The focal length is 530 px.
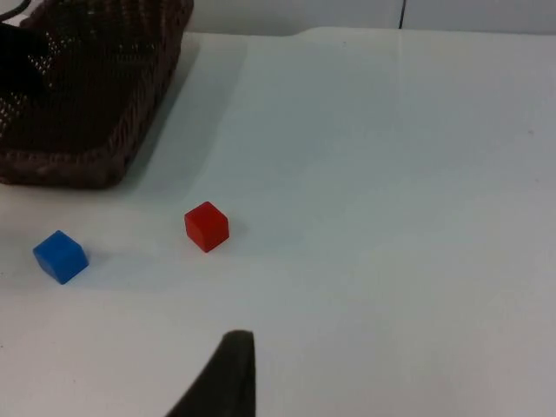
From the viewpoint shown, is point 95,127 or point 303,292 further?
point 95,127

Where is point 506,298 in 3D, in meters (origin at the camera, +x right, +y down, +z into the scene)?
(0.196, 0.064, 0.456)

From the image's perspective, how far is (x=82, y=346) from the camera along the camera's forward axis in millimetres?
433

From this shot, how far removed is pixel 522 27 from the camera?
736 mm

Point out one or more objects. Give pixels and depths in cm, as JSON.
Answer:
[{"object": "small blue cube", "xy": [61, 255], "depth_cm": 45.8}, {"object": "basket", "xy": [87, 104], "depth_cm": 63.4}, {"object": "small red cube", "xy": [206, 226], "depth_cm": 47.6}]

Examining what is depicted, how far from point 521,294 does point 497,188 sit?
12.7 centimetres

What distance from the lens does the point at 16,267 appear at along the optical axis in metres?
0.485

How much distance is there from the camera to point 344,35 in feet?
2.410

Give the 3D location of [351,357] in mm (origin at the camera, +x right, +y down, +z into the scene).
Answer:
(59, 107, 422)

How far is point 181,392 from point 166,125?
0.323 m

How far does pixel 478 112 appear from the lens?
621mm

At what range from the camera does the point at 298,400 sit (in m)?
0.400

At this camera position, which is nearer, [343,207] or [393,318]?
[393,318]

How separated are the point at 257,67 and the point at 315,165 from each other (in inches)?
7.71

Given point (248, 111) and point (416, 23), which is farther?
point (416, 23)

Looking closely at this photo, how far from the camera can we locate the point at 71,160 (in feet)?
1.642

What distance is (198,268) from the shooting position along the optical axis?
1.577 feet

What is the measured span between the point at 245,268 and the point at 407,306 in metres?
0.145
